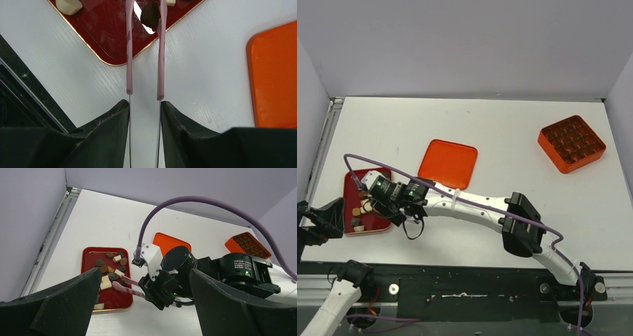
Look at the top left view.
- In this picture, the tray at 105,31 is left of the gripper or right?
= left
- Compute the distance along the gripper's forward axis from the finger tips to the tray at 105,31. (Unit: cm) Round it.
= 11
